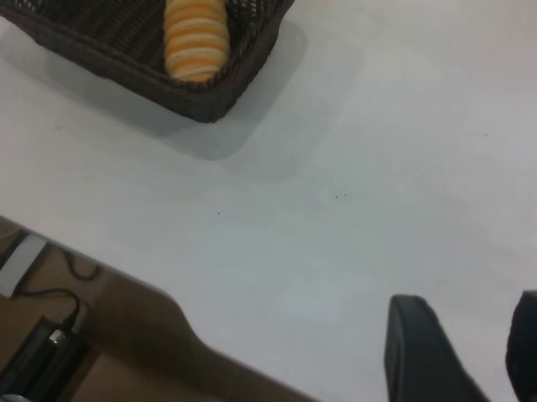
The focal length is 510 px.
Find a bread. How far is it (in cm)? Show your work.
Location: (196, 33)
Opposite edges: (164, 41), (228, 41)
Apparent span = 228 - 164 = 64 px
Physical span ≈ 6.2 cm
Depth = focal length × physical span / apparent span = 510 × 6.2 / 64 = 49.4 cm
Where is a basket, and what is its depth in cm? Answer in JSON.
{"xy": [111, 37], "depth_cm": 55.8}
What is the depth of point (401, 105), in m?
0.518
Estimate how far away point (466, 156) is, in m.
0.491
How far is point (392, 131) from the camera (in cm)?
50.4
